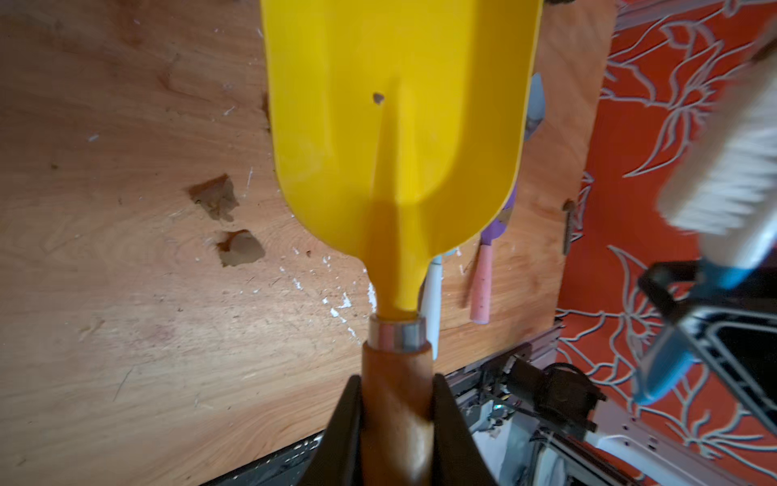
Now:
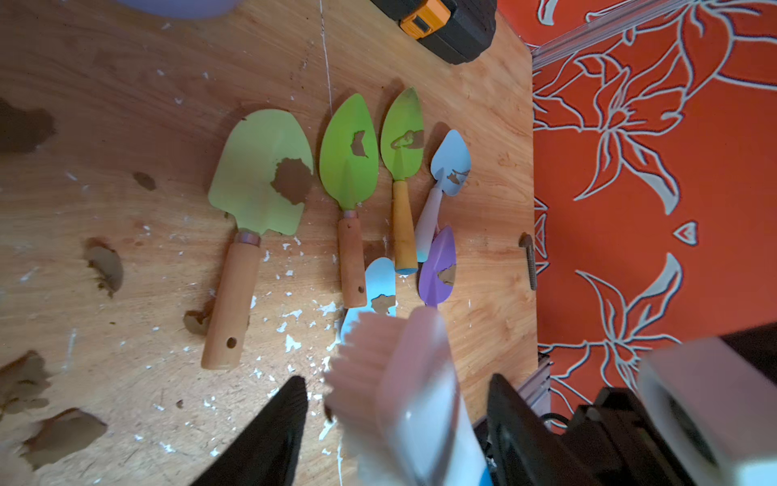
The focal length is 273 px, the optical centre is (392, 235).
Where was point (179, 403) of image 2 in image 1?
[308, 253]
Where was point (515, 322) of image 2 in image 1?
[544, 279]
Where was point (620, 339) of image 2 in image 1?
[638, 314]
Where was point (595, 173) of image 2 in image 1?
[653, 152]
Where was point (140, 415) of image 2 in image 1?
[284, 252]
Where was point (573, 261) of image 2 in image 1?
[607, 236]
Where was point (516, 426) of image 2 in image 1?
on the gripper
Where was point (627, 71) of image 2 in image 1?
[718, 45]
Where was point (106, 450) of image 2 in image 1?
[262, 270]
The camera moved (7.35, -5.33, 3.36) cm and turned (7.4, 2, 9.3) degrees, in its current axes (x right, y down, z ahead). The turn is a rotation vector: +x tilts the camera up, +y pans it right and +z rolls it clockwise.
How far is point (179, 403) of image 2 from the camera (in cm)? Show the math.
Same point in image 1: (308, 253)
Lens distortion: small, but non-square pixels can throw off triangulation
Depth by eye ≈ 18.6 cm
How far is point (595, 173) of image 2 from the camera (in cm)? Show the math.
Same point in image 1: (653, 152)
Lens distortion: small
With the camera's turn undone = (653, 152) rotated by (-7.4, -2, -9.3) degrees = (613, 154)
Parallax in y = 154 - 173 = -19 px
Pixels from centre = 154 - 235 = -81 px
Depth = (focal length · move down - pixels from centre · move ahead) / parallax = (273 · (-5.33) - (-81) · 3.36) / (-19) = (-1455.09 - (-272.16)) / (-19) = -1182.93 / (-19) = 62.3 cm
